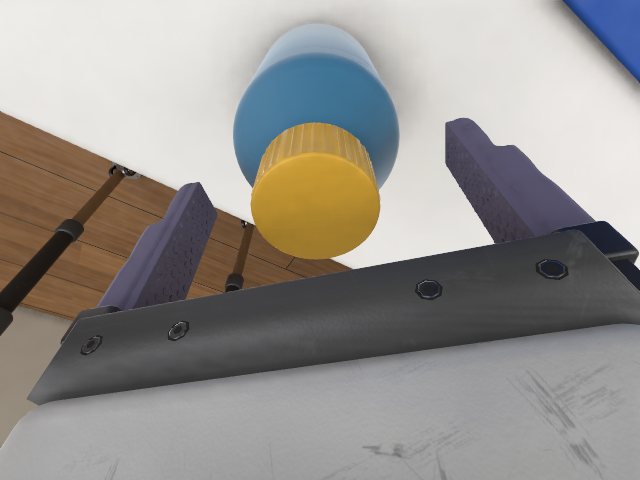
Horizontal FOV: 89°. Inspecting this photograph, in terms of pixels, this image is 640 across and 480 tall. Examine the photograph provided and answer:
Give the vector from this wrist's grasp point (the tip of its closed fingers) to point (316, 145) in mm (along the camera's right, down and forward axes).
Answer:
(-1, 0, -43)

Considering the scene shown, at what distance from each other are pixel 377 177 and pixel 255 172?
54 millimetres

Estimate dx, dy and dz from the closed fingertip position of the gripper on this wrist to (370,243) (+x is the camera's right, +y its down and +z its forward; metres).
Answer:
(0.050, 0.034, 0.173)

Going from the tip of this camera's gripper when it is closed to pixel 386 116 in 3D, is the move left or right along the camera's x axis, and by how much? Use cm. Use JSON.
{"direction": "right", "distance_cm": 2.8}

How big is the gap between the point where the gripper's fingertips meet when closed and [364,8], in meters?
0.125

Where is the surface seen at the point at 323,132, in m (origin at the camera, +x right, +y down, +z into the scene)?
(0.001, -0.037, 0.113)

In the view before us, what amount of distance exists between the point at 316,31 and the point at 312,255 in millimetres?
127

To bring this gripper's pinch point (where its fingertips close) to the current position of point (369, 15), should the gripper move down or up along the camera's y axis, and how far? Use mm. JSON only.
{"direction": "up", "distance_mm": 108}

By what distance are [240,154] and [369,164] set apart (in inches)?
2.48

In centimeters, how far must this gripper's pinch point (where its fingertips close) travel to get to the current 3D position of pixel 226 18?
13.3

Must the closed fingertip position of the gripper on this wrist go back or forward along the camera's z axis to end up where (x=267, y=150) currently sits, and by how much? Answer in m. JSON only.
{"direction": "back", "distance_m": 0.025}

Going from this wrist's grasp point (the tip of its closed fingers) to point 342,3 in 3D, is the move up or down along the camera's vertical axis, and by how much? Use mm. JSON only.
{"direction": "up", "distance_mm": 113}

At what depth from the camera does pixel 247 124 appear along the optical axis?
0.451ft

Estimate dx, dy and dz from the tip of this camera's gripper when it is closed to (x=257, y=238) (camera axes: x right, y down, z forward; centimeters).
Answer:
(-24.5, 2.5, 113.1)

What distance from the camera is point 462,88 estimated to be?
0.754 ft

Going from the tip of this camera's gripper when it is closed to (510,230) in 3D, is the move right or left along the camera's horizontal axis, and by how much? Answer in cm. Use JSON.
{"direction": "right", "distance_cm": 5.4}

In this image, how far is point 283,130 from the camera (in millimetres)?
124

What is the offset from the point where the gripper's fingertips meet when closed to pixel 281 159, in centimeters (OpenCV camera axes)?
(-1.2, 0.6, -4.6)

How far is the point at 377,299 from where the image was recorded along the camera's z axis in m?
0.061

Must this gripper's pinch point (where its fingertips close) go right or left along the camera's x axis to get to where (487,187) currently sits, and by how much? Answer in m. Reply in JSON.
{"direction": "right", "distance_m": 0.053}
